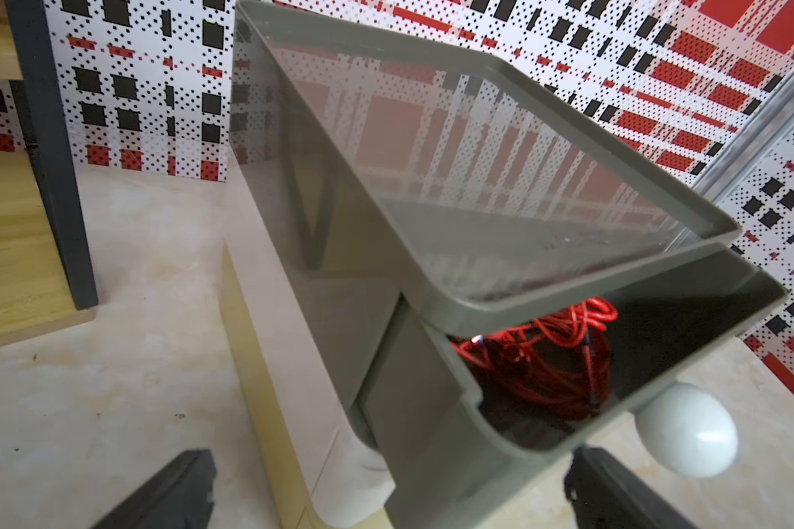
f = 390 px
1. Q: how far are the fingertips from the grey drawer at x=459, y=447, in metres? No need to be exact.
0.02 metres in a straight line.
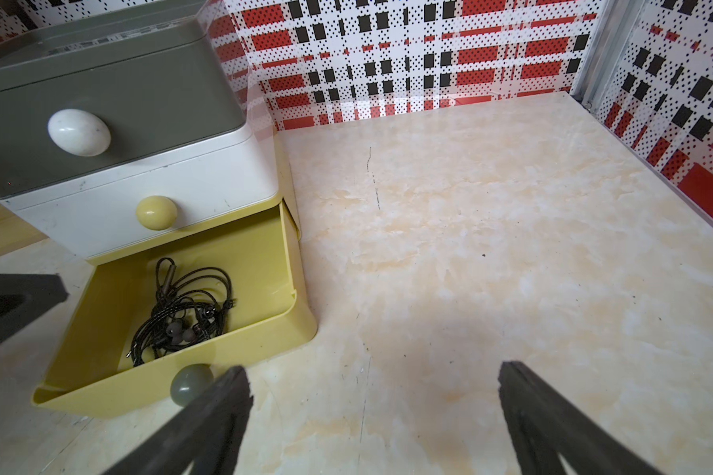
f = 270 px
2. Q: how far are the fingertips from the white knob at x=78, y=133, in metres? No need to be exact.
0.24 metres in a straight line.
